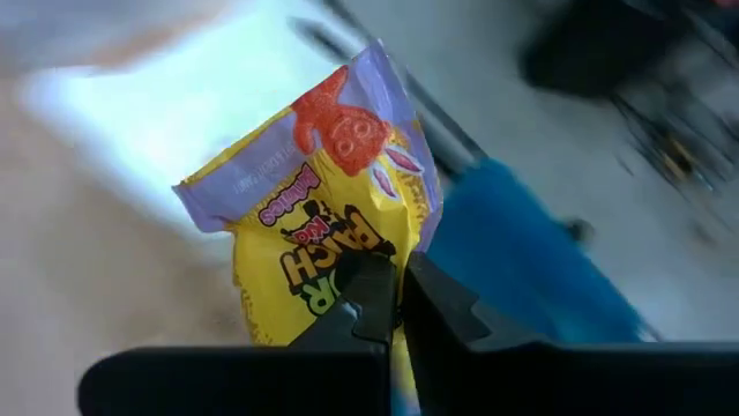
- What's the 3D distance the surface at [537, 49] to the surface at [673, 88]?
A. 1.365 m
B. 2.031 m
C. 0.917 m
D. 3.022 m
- A
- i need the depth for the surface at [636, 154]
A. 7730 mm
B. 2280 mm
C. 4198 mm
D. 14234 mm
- B
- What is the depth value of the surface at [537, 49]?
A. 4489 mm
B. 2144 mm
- B
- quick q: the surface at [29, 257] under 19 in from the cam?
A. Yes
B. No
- A
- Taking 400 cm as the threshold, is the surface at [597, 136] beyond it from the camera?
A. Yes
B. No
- B
